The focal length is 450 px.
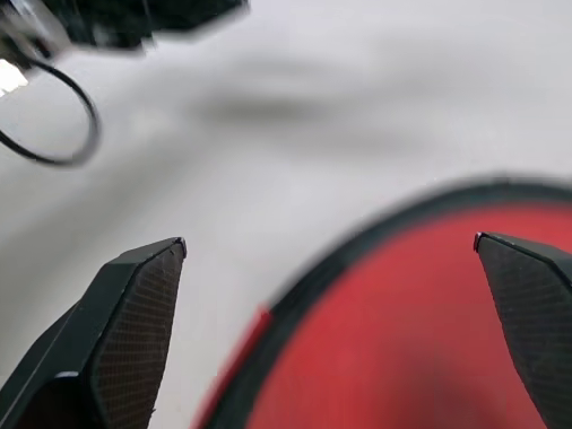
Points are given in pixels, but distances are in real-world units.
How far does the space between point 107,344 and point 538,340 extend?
0.238 feet

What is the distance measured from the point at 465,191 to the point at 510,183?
0.77 inches

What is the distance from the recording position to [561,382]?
0.073 meters

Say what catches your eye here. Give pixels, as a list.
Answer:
- case (403,336)

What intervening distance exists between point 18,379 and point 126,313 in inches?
0.65

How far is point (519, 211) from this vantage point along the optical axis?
18.6 centimetres

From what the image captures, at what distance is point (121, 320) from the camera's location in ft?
0.223

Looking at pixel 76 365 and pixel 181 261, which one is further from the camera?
pixel 181 261

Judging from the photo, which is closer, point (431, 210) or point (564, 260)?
point (564, 260)

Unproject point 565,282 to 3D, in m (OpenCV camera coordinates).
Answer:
(0.045, 0.011, 0.072)

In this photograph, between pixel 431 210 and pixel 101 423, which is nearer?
pixel 101 423

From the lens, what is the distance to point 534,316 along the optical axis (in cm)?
8.1

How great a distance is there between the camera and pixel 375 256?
0.186m

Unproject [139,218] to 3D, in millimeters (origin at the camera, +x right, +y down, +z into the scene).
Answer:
(-91, 2, 277)

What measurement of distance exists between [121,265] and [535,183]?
7.15 inches

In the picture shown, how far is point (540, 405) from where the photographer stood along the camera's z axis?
78 mm

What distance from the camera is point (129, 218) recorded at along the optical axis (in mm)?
280

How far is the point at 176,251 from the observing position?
0.328ft
